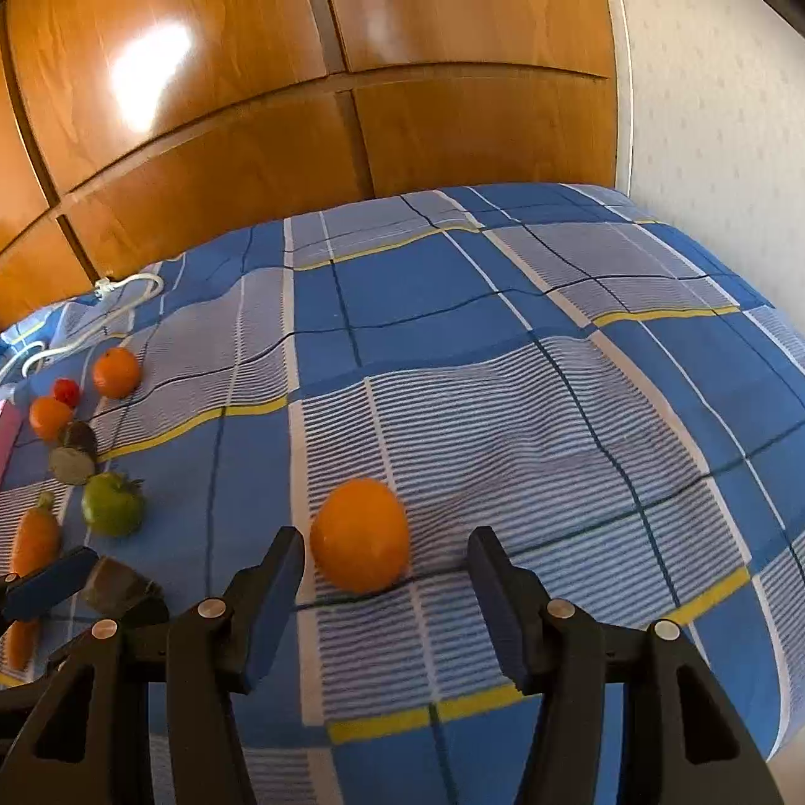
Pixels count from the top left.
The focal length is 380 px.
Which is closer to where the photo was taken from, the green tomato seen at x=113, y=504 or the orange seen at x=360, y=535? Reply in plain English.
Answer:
For the green tomato seen at x=113, y=504 versus the orange seen at x=360, y=535, closer to the camera is the orange.
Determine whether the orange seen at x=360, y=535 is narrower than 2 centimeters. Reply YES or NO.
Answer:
NO
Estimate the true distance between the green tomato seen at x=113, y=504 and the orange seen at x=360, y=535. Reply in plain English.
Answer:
Going straight from the green tomato seen at x=113, y=504 to the orange seen at x=360, y=535 covers 0.120 meters.
